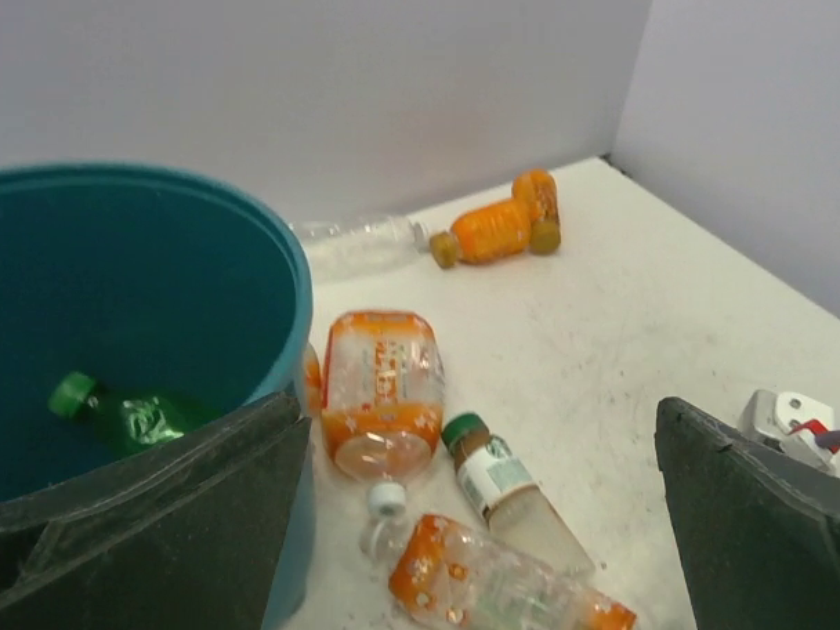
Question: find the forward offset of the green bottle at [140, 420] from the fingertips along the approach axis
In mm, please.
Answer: approximately 125 millimeters

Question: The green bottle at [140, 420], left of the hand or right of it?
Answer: left

